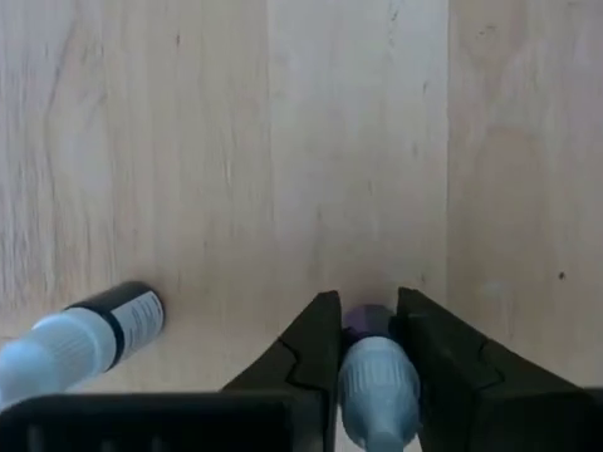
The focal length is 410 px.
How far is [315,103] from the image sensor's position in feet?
0.342

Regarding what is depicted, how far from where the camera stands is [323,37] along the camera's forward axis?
0.102 metres

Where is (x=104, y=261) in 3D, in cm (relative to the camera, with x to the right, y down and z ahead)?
(-5.5, 1.0, 11.8)

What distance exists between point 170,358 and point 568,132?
0.398 feet

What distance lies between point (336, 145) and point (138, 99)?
55 mm

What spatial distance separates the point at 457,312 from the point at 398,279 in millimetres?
18

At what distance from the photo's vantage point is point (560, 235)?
3.84 inches

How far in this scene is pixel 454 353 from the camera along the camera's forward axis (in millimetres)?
67

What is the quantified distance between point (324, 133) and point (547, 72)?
5.6 cm

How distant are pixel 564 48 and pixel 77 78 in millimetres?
126

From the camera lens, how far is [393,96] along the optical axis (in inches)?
3.98

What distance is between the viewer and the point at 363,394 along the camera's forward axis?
0.069m

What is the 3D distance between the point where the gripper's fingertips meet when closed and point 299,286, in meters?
0.018

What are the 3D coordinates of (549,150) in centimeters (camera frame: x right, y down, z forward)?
(6.1, -1.9, 9.6)

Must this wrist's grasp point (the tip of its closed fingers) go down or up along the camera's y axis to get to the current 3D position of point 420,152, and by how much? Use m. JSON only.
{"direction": "up", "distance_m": 0.039}

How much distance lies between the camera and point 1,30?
4.58 inches

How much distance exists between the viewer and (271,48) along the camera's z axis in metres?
0.105

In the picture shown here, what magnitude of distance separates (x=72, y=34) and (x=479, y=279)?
12.6 cm

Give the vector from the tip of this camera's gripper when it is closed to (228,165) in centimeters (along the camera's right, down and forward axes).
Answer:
(-3.6, -3.6, 0.1)

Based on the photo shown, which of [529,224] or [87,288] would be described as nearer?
[529,224]

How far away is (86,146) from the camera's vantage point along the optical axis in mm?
116

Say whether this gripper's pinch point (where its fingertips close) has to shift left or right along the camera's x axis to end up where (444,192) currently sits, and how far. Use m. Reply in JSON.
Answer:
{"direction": "right", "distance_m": 0.019}

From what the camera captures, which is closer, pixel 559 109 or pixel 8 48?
pixel 559 109

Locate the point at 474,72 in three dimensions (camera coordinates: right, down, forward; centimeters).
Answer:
(4.2, -3.8, 9.7)
